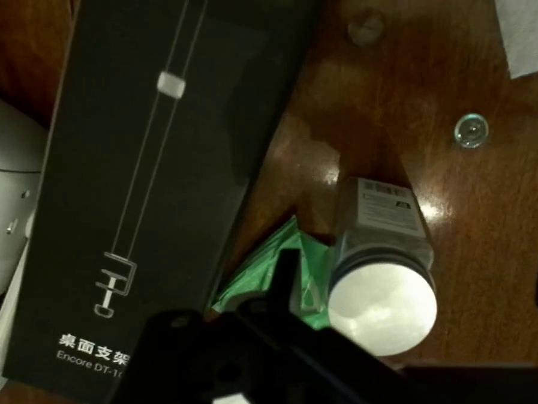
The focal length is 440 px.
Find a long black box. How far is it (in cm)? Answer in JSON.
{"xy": [199, 210], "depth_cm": 19.8}
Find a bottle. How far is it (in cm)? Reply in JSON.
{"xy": [384, 269], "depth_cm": 16.0}
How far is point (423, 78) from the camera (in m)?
0.235
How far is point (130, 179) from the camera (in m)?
0.193
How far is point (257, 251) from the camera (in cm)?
26.3
